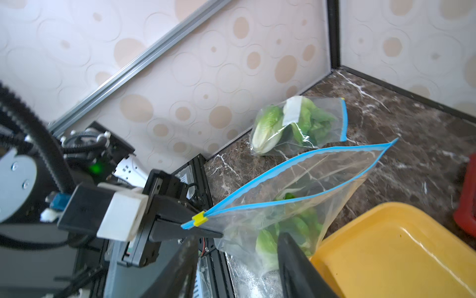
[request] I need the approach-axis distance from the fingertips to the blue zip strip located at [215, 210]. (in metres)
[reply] Around 0.066 m
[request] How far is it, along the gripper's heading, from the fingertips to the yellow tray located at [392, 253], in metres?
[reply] Around 0.153 m
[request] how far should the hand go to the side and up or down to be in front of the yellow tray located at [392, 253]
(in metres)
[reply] 0.315 m right, then 0.244 m down
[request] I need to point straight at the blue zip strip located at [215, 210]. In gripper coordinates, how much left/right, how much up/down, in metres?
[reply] 0.023 m left, then 0.045 m down
